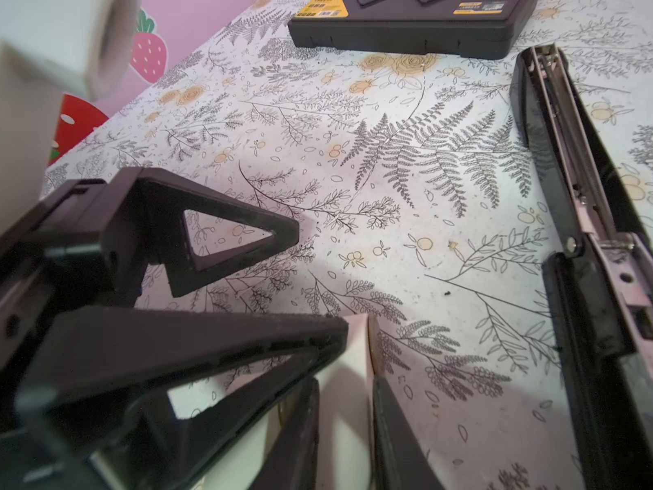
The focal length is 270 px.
If I'm looking through this camera, how far away is the point at (339, 56)?
11.7 inches

How far does the camera sit from the fern-printed table cover at (383, 170)?
7.7 inches

Find the real distance, not the image one, between the fern-printed table cover at (383, 170) and the point at (325, 275).
3.3 inches

